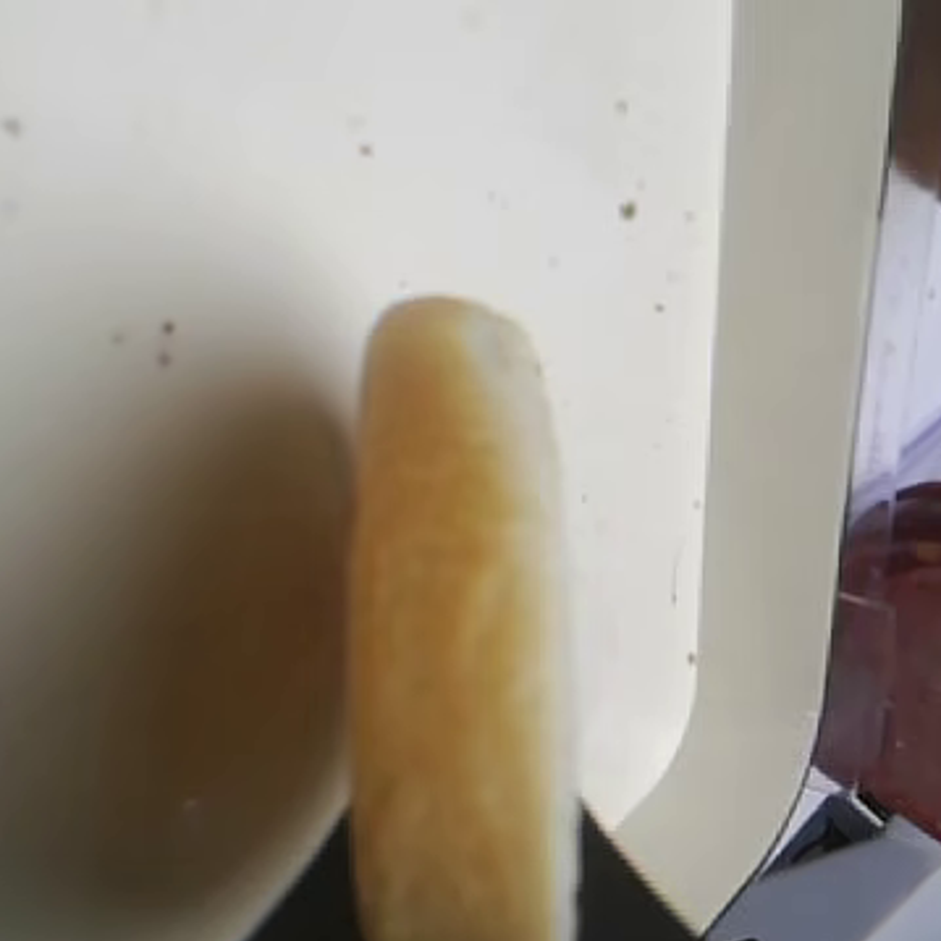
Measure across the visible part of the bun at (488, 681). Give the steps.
Physical size: about 1.4 cm
Endpoints: (348, 685), (568, 679)
Size in the image = sqrt((568 - 348)^2 + (685 - 679)^2) = 220 px
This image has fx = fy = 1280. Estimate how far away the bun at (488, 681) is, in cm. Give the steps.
Distance from the camera = focal length * physical size / size in the image = 1280 * 1.4 / 220 = 8.1 cm
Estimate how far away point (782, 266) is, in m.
0.215
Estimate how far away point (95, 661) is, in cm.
13.6
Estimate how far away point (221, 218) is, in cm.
13.3
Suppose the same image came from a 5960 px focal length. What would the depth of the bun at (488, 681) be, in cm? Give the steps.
Distance from the camera = focal length * physical size / size in the image = 5960 * 1.4 / 220 = 37.9 cm
